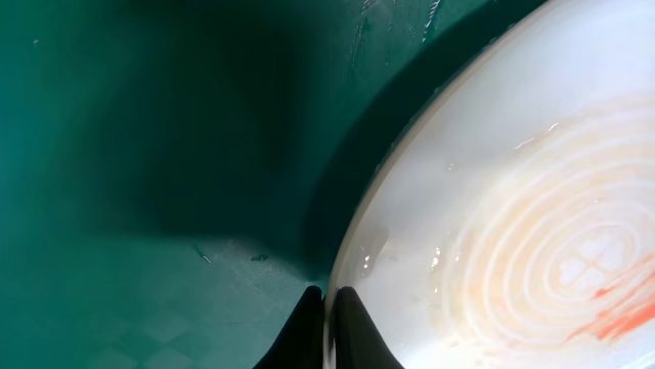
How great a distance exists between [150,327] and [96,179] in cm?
5.1

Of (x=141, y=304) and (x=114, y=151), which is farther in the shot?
(x=141, y=304)

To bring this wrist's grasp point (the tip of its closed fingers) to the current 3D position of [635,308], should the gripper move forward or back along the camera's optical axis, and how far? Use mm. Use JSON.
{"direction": "forward", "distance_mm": 33}

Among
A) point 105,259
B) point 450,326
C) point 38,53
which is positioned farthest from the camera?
point 450,326

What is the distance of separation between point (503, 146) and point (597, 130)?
0.03m

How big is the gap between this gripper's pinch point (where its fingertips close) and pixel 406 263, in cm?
2.8

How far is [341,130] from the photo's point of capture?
83 millimetres

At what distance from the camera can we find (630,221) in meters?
0.11

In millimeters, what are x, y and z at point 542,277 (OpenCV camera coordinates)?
(74, 32, 113)

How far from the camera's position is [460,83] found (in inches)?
3.32

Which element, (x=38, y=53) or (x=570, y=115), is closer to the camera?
(x=38, y=53)

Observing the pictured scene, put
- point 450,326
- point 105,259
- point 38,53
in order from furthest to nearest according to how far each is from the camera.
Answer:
point 450,326 → point 105,259 → point 38,53

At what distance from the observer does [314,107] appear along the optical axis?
8.0 centimetres

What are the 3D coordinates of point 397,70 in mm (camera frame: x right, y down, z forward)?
(16, -27, 79)

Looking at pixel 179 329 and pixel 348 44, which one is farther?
pixel 179 329

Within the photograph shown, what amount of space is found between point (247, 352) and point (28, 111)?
0.305ft

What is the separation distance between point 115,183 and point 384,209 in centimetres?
7.0

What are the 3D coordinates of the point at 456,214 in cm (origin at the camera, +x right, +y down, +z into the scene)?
(3.8, 0.9, 9.8)

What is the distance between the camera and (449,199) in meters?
0.10

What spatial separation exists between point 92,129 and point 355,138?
0.202ft

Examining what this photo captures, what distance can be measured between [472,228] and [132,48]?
0.10 m

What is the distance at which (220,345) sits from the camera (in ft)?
0.36

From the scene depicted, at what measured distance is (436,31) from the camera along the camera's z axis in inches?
3.05

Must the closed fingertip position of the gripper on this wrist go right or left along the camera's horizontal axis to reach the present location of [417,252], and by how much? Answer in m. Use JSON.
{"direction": "right", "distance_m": 0.028}

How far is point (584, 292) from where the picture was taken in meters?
0.12

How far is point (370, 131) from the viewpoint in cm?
8.5

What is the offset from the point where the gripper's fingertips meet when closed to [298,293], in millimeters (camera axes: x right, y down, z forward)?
(-9, 1, 11)
